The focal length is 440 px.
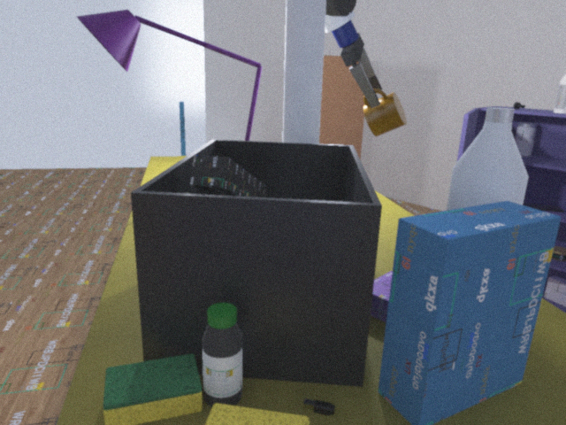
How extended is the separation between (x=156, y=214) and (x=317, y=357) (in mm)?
240

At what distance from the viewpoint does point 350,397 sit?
493 millimetres

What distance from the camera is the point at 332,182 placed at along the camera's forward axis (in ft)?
2.69

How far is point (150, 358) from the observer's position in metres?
0.52

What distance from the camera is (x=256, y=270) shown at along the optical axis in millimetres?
476

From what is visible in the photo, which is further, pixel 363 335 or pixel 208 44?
pixel 208 44

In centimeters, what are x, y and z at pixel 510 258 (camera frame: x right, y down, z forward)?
(22.7, 4.6, 43.9)

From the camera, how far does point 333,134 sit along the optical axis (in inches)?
96.68

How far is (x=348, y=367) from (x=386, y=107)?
28.16 inches

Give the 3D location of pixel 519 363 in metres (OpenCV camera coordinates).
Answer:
(0.274, 0.175, 0.509)

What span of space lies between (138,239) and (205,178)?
0.12 meters

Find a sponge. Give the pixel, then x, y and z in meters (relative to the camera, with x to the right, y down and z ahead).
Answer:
[151,390], at (-0.134, 0.182, 0.450)

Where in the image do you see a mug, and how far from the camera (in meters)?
(385, 113), 1.054 meters

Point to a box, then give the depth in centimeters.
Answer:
[462,306], 42.4 centimeters

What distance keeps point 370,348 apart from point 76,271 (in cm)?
219.3

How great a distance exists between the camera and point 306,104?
83.6 cm

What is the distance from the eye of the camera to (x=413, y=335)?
44.0 centimetres

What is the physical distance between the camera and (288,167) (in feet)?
2.68

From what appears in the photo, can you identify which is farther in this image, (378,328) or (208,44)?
(208,44)

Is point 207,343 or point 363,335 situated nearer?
point 207,343

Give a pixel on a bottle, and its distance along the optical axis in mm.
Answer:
(222, 356), 450 mm
